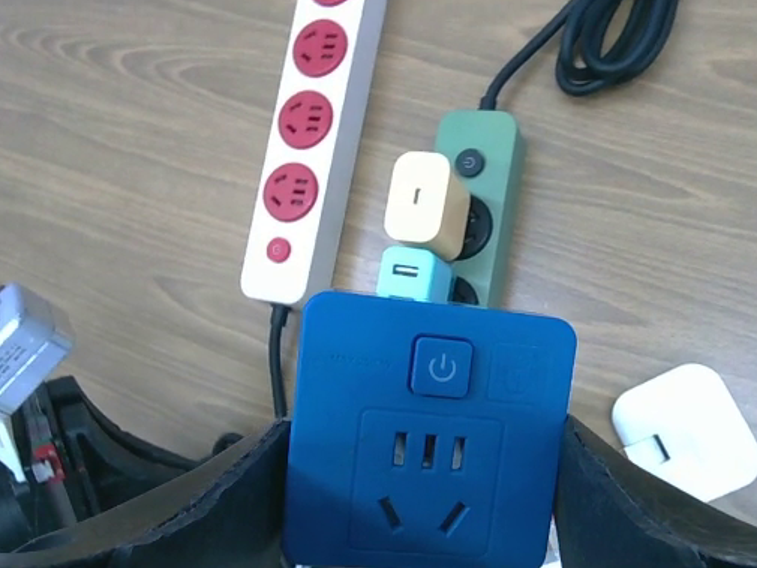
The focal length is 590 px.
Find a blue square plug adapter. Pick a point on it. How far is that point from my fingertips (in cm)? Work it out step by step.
Where the fingertips would meet: pixel (422, 430), depth ~ 14.9 cm
Blue square plug adapter: pixel (432, 405), depth ~ 12.7 cm
Ahead = object depth - fingertip depth = 12.7 - 14.9 = -2.2 cm
Right of the fingertips ~ 0.3 cm
Down from the fingertips ~ -0.8 cm
Total distance = sqrt(ahead**2 + right**2 + down**2) = sqrt((-2.2)**2 + 0.3**2 + (-0.8)**2) = 2.4 cm
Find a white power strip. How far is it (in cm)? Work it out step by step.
Position in the image: (336, 27)
Edges: (270, 134), (355, 151)
Span in the image = sqrt((355 - 270)**2 + (151 - 134)**2) = 87 px
True span ~ 5.2 cm
Depth = focal length * true span / span in the image = 590 * 5.2 / 87 = 35.3 cm
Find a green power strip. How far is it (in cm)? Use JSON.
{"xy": [481, 143], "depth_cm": 31.9}
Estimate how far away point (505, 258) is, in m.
0.33
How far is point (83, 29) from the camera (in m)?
0.45
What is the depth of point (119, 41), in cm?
43.7
